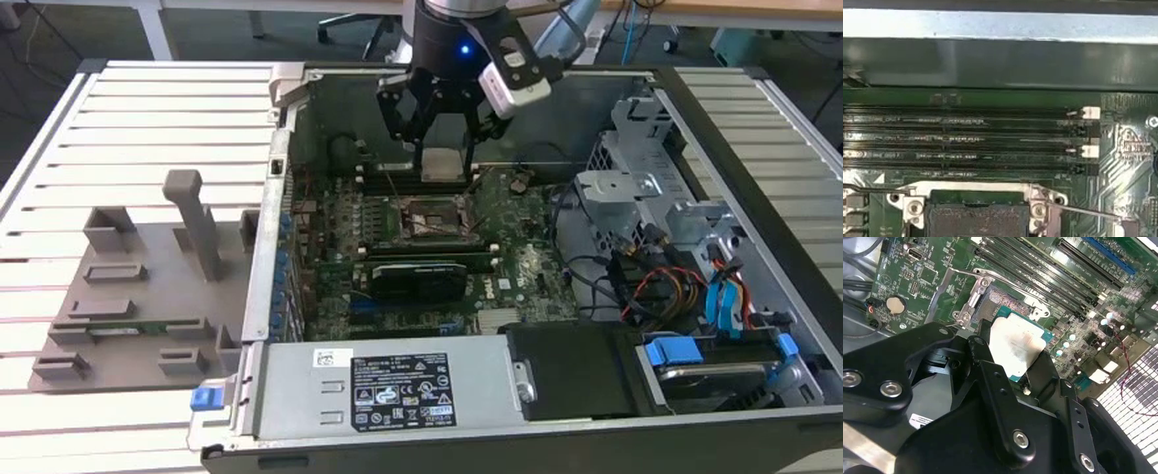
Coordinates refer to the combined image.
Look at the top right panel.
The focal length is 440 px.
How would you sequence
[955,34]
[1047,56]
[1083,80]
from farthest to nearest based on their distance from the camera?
[1083,80]
[1047,56]
[955,34]

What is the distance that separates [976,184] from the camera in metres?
0.247

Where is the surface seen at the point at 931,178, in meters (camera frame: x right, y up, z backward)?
(-0.040, -0.035, -0.247)

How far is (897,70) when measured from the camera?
214 millimetres

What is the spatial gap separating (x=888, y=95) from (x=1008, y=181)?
0.085m

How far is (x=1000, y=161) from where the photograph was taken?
0.820 ft

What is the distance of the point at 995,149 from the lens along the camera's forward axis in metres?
0.250

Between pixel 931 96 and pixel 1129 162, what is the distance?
0.120 m

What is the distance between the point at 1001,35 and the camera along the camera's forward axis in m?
0.104

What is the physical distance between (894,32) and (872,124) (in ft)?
0.503

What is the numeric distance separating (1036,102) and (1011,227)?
72 millimetres

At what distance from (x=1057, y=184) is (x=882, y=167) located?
10.1cm

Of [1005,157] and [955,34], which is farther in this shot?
[1005,157]

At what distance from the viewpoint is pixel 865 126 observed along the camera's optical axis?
0.244 m

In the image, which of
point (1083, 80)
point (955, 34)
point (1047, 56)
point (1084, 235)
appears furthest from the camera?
point (1084, 235)

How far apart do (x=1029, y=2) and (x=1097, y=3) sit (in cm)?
1.6

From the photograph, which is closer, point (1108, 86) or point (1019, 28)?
point (1019, 28)

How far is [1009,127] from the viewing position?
251 mm

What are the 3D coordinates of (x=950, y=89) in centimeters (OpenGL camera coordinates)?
(-2.9, 1.6, -25.2)

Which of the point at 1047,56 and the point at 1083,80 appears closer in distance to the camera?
the point at 1047,56

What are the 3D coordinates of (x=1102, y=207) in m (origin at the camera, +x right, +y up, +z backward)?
(0.058, -0.052, -0.255)

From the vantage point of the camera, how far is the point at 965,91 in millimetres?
251

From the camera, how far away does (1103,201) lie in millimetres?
255
